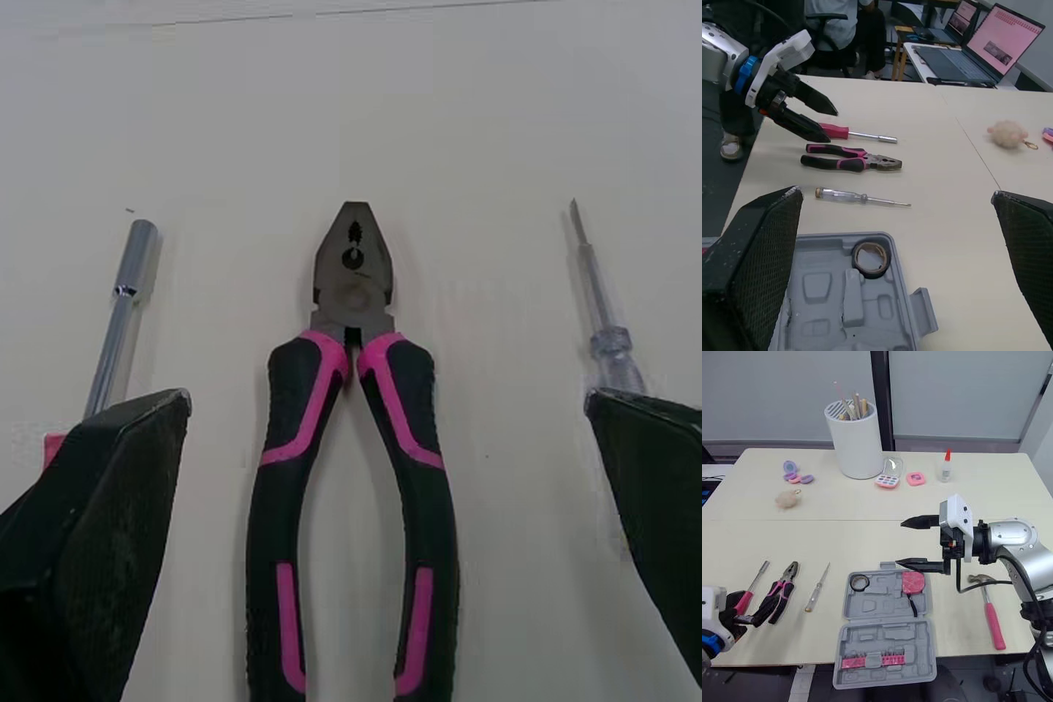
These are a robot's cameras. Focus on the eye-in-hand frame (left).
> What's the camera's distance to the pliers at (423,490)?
Maybe 14.4 cm.
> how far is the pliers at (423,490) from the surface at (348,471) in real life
Estimated: 2.8 cm.
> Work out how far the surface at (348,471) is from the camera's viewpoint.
About 16.4 cm from the camera.
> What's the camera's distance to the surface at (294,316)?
About 19.4 cm.
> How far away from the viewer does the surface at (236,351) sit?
18.6 cm.
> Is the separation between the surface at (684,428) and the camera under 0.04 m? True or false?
False.
